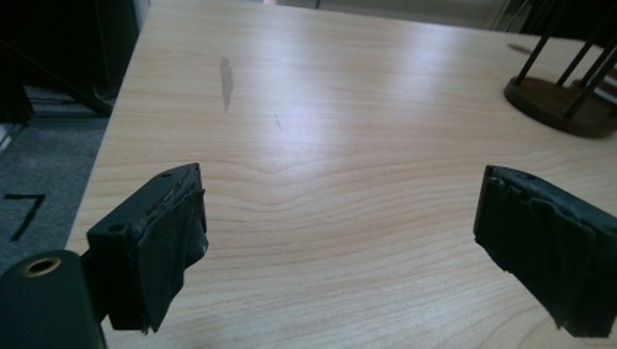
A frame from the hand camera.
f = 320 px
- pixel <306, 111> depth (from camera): 24.6 centimeters
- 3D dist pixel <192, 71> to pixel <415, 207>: 20.5 centimeters
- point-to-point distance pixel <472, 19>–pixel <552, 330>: 198.9 centimeters
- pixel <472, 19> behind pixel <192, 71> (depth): 145.6 centimeters
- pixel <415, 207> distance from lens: 18.6 centimeters
